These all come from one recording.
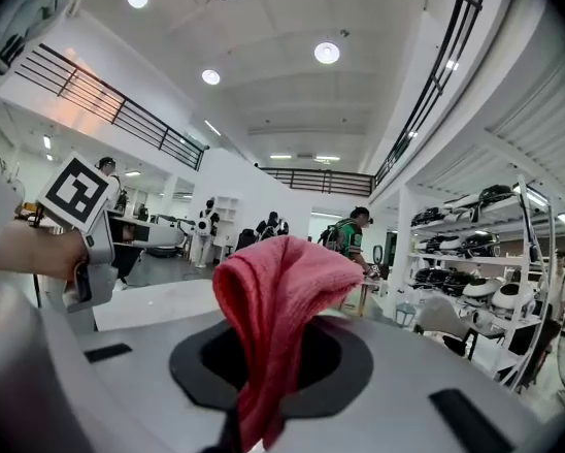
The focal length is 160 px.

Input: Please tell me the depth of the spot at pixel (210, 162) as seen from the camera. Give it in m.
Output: That's 4.65 m.
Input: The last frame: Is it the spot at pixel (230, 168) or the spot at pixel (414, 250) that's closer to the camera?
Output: The spot at pixel (414, 250) is closer.
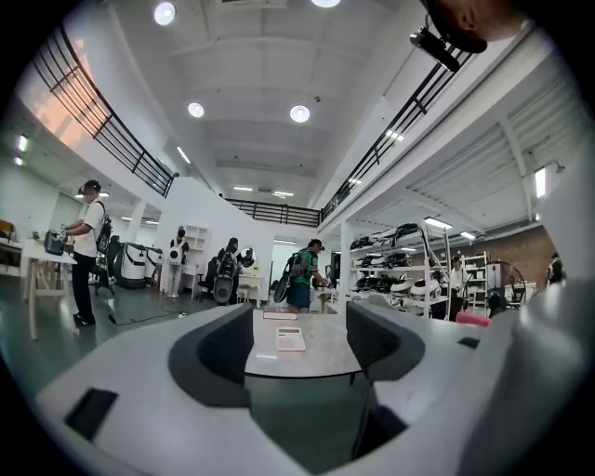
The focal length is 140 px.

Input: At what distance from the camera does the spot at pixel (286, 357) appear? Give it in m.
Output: Depth: 0.44 m.
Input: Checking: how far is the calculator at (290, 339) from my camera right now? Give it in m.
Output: Roughly 0.54 m.
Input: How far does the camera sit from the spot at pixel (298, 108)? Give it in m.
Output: Approximately 2.86 m.
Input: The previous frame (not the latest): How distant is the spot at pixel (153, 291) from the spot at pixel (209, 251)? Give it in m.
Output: I get 3.86 m.
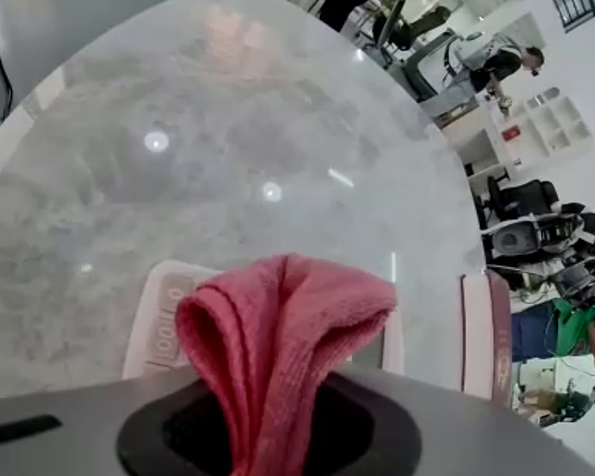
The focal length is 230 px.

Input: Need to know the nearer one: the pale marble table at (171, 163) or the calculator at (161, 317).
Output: Pretty sure it's the calculator.
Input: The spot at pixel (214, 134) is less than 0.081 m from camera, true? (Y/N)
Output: N
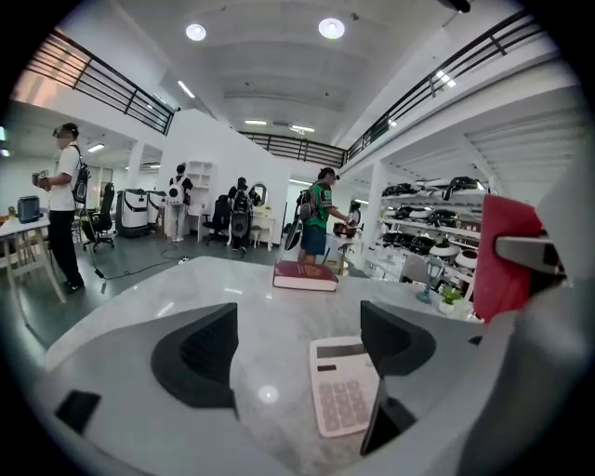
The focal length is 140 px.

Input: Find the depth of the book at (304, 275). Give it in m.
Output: 0.47 m, roughly.
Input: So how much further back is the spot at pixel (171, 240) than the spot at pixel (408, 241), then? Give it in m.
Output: The spot at pixel (171, 240) is farther by 0.62 m.
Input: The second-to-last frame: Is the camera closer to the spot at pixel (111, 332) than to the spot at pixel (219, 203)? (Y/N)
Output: Y
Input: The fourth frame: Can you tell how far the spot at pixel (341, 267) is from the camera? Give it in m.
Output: 2.24 m from the camera.
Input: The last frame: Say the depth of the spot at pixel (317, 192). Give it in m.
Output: It's about 1.72 m away.
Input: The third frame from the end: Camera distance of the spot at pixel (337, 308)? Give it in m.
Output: I'd estimate 3.39 m.
